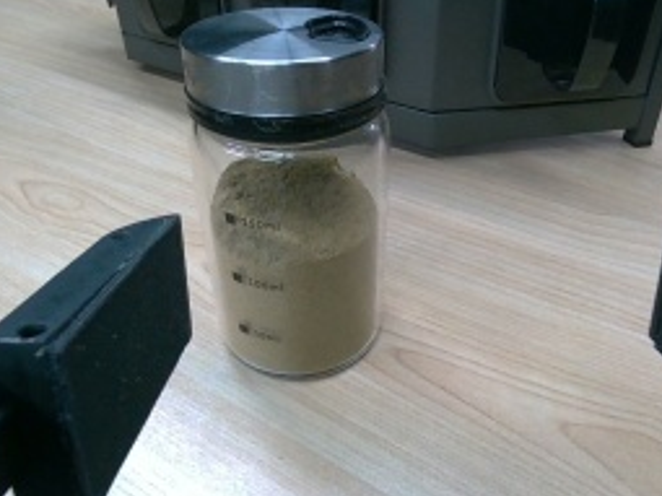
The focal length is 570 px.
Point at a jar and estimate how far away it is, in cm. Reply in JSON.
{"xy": [286, 193], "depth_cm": 15.9}
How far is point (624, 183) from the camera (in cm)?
31.2
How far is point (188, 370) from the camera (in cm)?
19.8
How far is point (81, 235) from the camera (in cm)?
26.5
